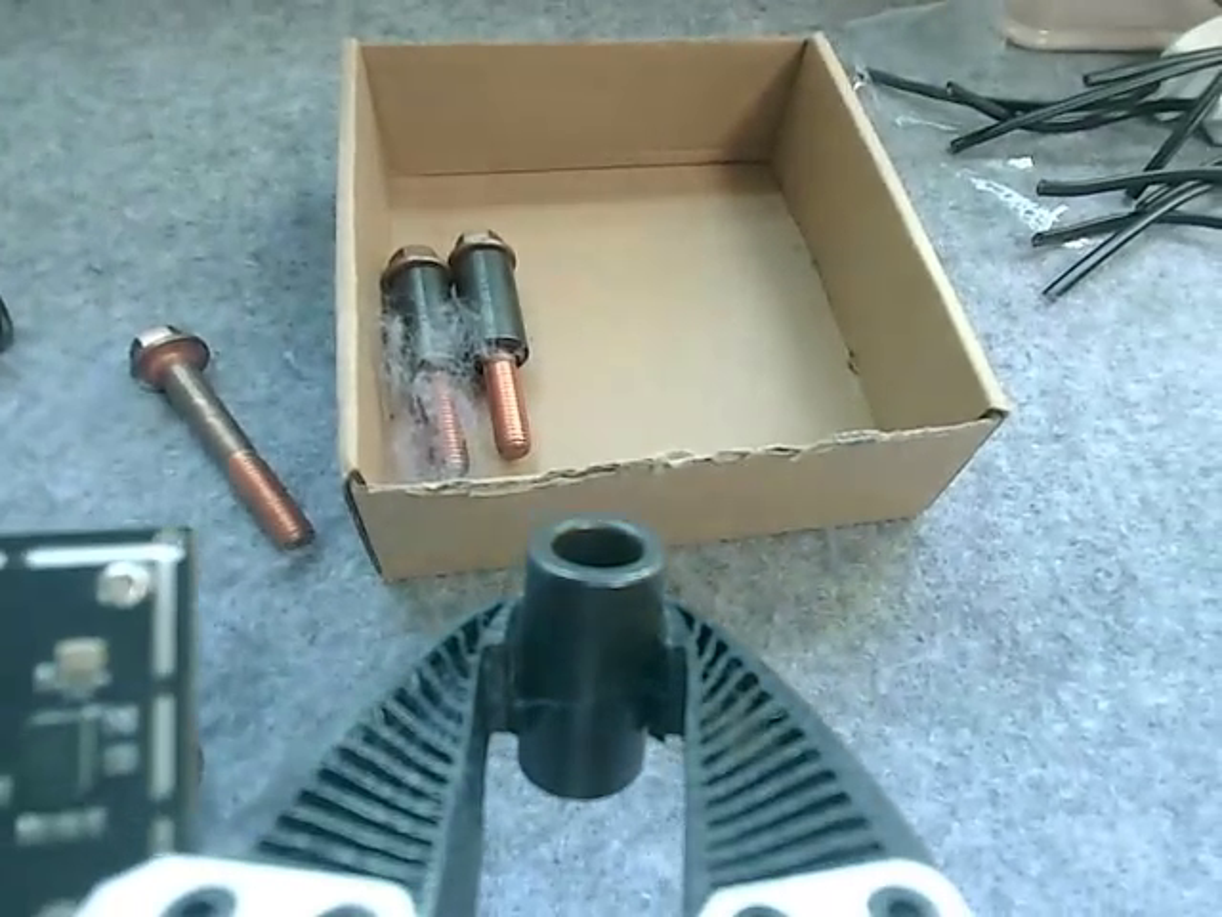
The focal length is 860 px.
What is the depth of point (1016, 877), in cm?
19.7
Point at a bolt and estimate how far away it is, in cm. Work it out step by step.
Position in the image: (172, 358)
Opposite edges: (145, 331), (312, 528)
Size in pixels = √((312 - 145)² + (528 - 331)²) = 258 px
Real size ≈ 7.2 cm
Distance = focal length × real size / size in pixels = 860 × 7.2 / 258 = 24.0 cm
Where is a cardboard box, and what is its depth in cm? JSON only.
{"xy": [757, 362], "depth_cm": 26.9}
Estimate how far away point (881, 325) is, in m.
0.253
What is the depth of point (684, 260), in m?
0.289
